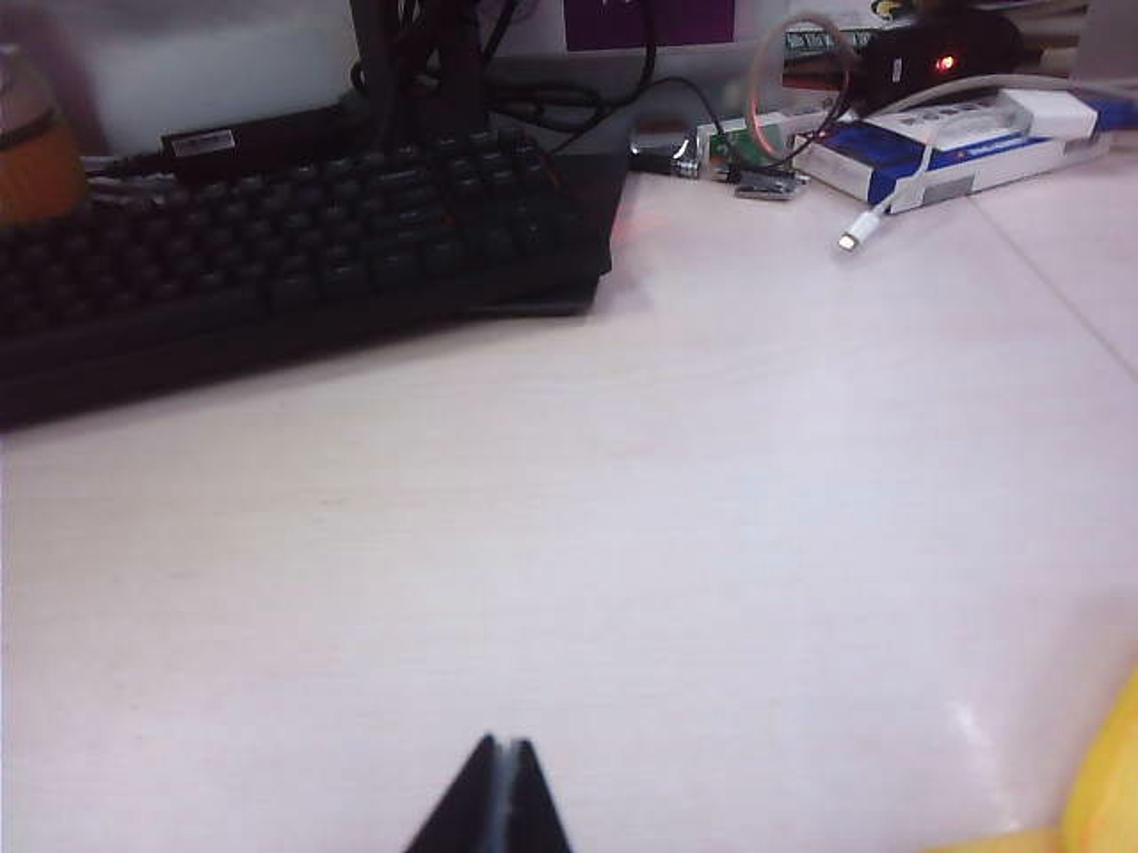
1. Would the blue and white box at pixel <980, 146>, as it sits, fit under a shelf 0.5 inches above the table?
No
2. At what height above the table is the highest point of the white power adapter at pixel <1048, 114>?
1.5 inches
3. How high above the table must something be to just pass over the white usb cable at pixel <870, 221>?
0.7 inches
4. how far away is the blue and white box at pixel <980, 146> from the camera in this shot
19.9 inches
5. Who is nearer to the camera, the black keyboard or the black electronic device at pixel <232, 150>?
The black keyboard
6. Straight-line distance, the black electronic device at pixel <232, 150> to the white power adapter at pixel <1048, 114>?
20.4 inches
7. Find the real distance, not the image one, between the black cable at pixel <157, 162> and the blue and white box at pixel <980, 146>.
21.0 inches
